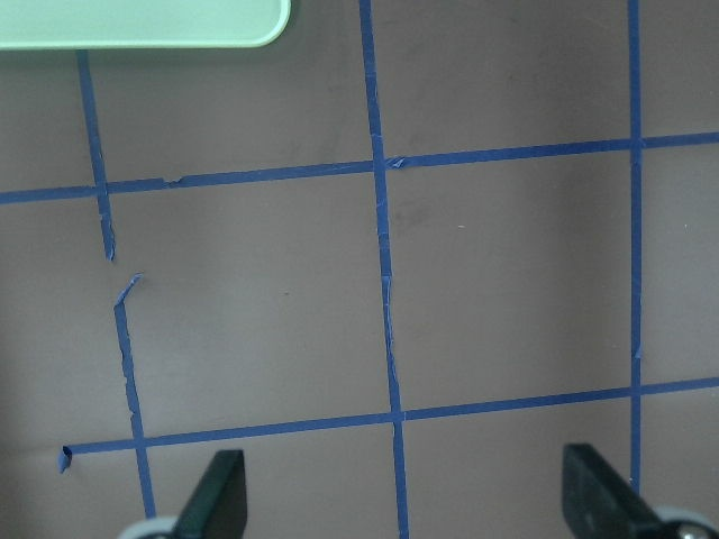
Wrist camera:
Input: Tell me the sideways distance I'd have to cover to line up with the mint-green rectangular tray located at x=135, y=23. Use a full sentence.
Output: The lateral shift required before the jaws line up with the mint-green rectangular tray located at x=135, y=23 is 20.2 centimeters to the left.
Input: Tell me the up/down offset of the mint-green rectangular tray located at x=135, y=23 relative to the end effector's line of sight in the wrist image. Use a full sentence.
Output: In the tool frame, the up-or-down offset from the tool line to the mint-green rectangular tray located at x=135, y=23 is 23.4 centimeters up.
Input: how far do the fingers have to go forward to get to the mint-green rectangular tray located at x=135, y=23
Use a full sentence.
Output: Looking down the gripper's axis, the fingertips are behind the mint-green rectangular tray located at x=135, y=23 by 29.5 centimeters.
